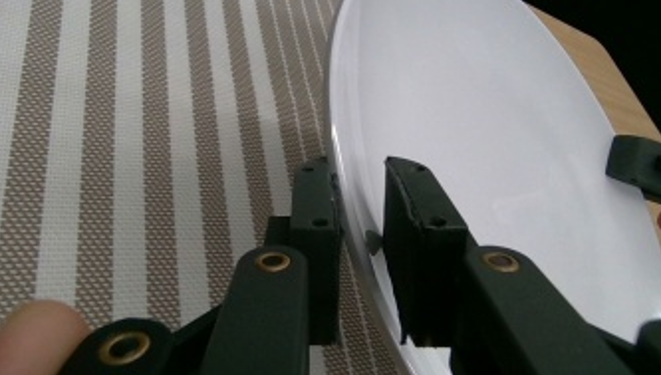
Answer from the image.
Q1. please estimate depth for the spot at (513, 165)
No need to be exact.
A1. 0.21 m

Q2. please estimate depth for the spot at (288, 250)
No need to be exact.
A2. 0.07 m

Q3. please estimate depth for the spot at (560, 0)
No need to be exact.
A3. 1.36 m

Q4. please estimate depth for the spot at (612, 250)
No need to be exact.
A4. 0.21 m

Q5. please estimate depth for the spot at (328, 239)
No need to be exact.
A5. 0.08 m

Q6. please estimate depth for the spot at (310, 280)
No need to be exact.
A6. 0.08 m

